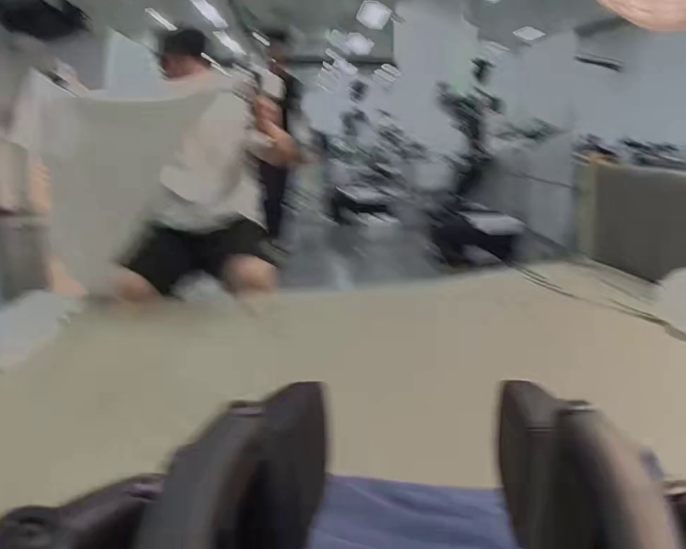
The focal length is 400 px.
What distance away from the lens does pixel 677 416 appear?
484 millimetres

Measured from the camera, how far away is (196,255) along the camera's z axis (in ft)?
4.55

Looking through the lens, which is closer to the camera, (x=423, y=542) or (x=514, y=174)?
(x=423, y=542)

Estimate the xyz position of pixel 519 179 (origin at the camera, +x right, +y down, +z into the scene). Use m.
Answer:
(1.738, -0.917, 3.623)

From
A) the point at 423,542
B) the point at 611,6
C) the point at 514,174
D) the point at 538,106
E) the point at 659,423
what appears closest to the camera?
the point at 423,542

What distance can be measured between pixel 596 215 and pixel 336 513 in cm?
126.4

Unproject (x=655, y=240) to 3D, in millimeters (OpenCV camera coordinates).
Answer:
(911, -69, 937)

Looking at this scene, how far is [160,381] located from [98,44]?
753.5 cm

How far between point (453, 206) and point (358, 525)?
9.075 feet

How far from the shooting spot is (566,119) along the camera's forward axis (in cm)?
259.3

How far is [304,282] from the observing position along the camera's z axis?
287.9cm

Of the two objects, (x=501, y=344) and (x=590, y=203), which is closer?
(x=501, y=344)

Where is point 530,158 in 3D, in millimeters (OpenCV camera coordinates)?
(1731, -1059, 3338)

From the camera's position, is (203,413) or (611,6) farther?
(611,6)

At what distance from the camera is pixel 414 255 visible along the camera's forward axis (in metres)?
3.29

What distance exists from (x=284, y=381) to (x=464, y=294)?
1.960 ft

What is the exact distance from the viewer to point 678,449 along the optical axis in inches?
16.65

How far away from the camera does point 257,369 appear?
789mm

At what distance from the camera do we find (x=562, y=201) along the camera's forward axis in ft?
9.45

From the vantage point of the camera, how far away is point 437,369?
0.76 meters

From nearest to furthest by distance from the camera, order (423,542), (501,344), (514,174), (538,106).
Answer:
(423,542) < (501,344) < (538,106) < (514,174)

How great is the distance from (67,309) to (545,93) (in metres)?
3.50

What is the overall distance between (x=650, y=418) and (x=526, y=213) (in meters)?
3.42
